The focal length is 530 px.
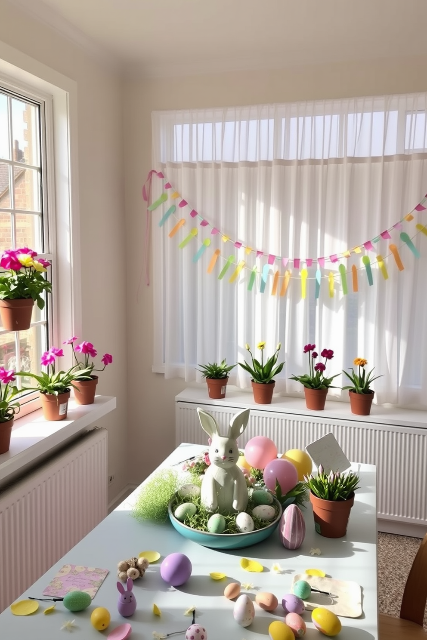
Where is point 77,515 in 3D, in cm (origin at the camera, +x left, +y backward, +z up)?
(67, -259, -96)

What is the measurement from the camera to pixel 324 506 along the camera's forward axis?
1.57m

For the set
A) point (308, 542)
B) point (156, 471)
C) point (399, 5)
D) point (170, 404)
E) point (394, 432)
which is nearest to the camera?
point (308, 542)

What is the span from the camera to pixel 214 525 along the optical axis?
59.2 inches

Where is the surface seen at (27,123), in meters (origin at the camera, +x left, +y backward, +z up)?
(0.93, -2.63, 0.98)

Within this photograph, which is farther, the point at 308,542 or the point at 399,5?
the point at 399,5

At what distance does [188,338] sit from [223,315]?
27cm

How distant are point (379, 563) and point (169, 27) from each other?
301cm

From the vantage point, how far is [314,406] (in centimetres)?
308

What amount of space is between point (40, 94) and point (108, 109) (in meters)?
0.61

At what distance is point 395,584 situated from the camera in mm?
2621

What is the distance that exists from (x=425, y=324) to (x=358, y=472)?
50.6 inches

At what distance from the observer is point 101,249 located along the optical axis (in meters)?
3.20

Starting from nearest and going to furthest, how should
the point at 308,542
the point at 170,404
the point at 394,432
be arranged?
the point at 308,542, the point at 394,432, the point at 170,404

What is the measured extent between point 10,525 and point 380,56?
9.75 feet

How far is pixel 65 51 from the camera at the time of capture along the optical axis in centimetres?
272

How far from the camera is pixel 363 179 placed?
119 inches

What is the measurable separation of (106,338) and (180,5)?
186 centimetres

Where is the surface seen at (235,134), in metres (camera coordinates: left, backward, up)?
(-0.13, -3.18, 1.12)

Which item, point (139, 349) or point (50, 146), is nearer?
point (50, 146)

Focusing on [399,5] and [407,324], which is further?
[407,324]

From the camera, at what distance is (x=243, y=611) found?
122 centimetres

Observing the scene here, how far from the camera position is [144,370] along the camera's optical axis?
11.7 feet
